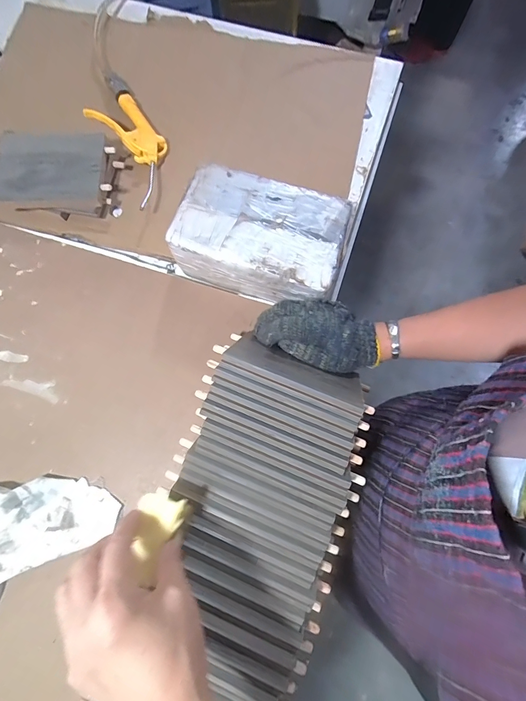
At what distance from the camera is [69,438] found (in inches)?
17.84

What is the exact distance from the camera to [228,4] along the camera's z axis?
1120mm

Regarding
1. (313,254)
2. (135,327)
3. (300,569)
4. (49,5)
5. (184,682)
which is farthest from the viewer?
(49,5)

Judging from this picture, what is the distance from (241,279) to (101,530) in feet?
1.141

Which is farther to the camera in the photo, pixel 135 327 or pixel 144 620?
pixel 135 327

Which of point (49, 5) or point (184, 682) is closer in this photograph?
point (184, 682)

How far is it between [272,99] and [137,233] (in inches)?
13.06

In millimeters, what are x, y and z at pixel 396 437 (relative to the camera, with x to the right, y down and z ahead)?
(164, 106, 431)

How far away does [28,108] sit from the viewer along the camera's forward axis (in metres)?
0.596

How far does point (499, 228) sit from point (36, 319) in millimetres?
1803

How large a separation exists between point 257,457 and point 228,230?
0.261 meters

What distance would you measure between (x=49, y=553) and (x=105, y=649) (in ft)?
0.846

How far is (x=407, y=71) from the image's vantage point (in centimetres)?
189.1

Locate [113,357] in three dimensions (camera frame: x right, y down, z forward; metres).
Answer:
(-0.197, 0.009, 0.462)

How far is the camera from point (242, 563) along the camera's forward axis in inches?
12.74

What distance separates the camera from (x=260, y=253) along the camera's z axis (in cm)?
40.9

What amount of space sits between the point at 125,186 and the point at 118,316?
234 millimetres

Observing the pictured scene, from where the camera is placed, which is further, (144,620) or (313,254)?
(313,254)

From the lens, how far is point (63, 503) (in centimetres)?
42.8

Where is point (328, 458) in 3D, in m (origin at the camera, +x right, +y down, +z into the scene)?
(0.063, 0.106, 0.342)

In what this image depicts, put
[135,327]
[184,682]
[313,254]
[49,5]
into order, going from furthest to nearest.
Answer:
[49,5]
[135,327]
[313,254]
[184,682]

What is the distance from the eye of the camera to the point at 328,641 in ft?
3.970

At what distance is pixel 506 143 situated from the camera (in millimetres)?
1729
